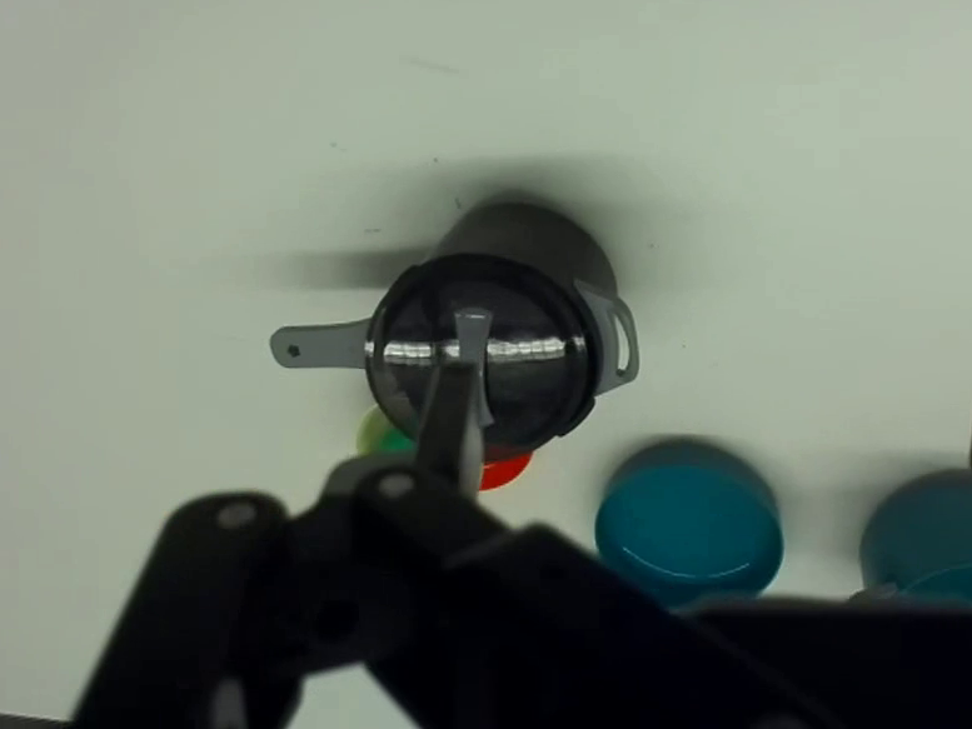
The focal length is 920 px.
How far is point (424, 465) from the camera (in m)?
0.124
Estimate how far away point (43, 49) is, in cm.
52.7
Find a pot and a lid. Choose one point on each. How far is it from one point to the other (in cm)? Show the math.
Pot: pixel (519, 233), depth ≈ 46.8 cm
Lid: pixel (534, 392), depth ≈ 45.9 cm
Difference across the image ≈ 8.0 cm
Depth difference = 46.8 − 45.9 = 0.9 cm
Straight-line distance = √(difference across the image² + depth difference²) = √(8.0² + 0.9²) = 8.1 cm
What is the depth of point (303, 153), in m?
0.528
